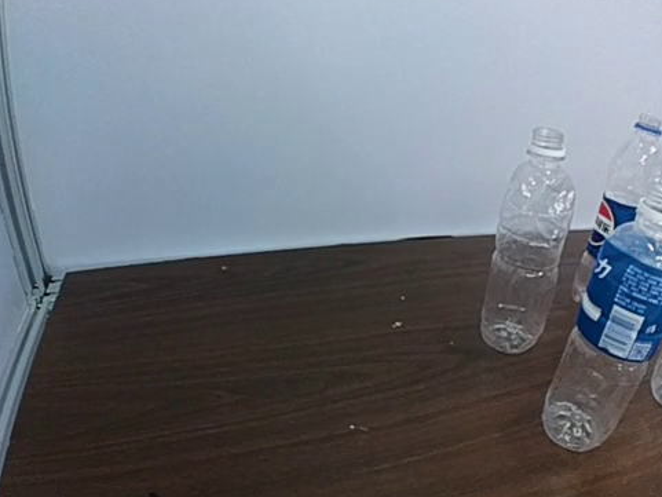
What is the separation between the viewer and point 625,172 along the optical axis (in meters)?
0.409

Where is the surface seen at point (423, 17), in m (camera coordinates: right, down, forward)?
(0.109, -0.287, 0.516)

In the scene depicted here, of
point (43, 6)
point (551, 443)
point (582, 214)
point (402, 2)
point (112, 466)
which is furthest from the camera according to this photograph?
point (582, 214)

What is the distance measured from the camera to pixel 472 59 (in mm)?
555

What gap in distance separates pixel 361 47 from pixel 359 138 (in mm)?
115

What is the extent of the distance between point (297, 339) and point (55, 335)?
247mm

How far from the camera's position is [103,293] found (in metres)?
0.472

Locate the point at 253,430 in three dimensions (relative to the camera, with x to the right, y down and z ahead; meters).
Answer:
(-0.058, 0.134, 0.322)

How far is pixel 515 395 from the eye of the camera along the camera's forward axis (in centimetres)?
36.1

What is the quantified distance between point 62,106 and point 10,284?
213 millimetres

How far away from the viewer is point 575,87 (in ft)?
1.997

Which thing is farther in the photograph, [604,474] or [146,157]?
[146,157]

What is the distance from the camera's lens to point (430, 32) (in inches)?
20.74

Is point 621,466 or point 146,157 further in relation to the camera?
point 146,157

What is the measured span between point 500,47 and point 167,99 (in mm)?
426

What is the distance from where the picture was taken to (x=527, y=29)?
551 millimetres

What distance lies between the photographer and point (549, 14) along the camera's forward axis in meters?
0.546

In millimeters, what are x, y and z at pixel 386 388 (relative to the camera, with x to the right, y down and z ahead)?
(45, 116, 368)

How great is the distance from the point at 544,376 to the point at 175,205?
0.456 metres

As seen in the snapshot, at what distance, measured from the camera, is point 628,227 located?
0.824 ft

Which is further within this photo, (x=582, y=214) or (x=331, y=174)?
(x=582, y=214)

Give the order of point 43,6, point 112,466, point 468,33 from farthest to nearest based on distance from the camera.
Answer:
point 468,33, point 43,6, point 112,466

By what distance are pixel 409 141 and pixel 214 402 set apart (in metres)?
0.408
